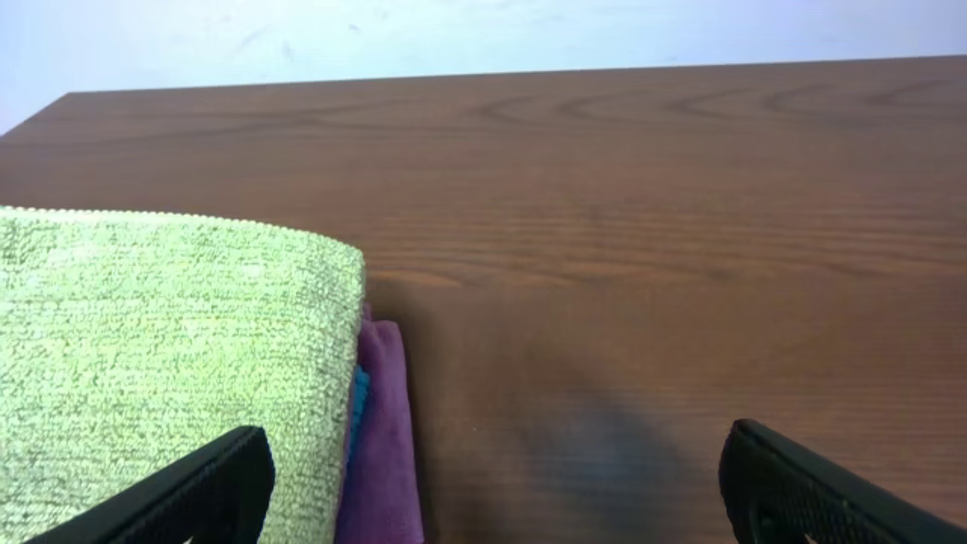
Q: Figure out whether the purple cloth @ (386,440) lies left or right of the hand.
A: left
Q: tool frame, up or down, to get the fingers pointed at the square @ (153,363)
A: down
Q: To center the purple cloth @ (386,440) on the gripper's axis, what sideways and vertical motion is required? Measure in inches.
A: 1.8 inches to the left; 3.7 inches down
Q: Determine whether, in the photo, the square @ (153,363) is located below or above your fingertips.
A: above
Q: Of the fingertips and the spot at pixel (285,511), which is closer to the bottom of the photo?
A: the spot at pixel (285,511)
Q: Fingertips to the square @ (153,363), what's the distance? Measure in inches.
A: 5.3 inches
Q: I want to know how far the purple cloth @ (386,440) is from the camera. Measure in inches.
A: 8.8 inches
